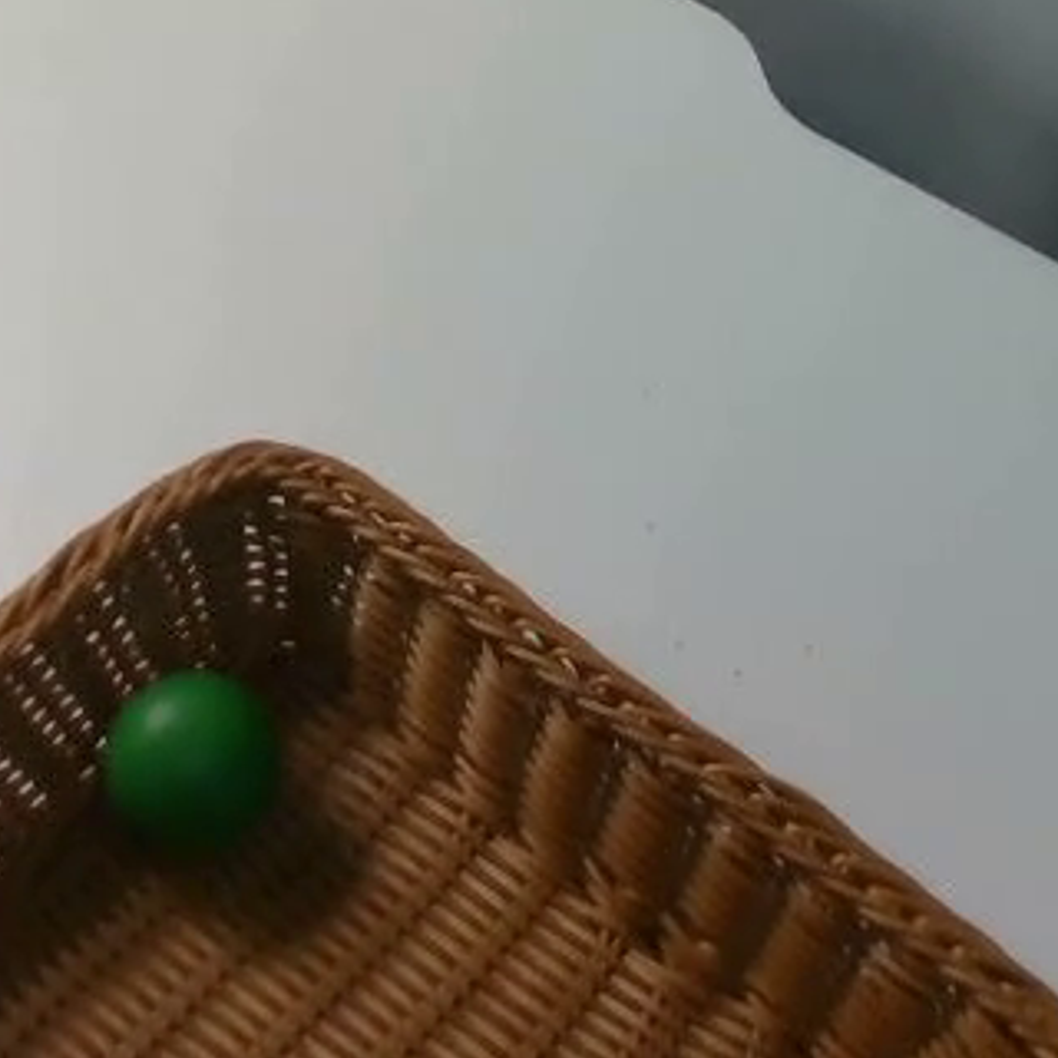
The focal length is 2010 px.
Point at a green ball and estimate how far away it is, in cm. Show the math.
Location: (190, 742)
Opposite edges: (191, 672), (191, 851)
Size in the image = 851 − 672 = 179 px
Physical size ≈ 4.5 cm
Distance from the camera = focal length × physical size / size in the image = 2010 × 4.5 / 179 = 50.5 cm
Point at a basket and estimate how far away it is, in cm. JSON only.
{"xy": [514, 877], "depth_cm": 52.3}
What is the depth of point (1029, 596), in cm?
60.8
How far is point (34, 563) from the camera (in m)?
0.58
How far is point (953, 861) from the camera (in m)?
0.55
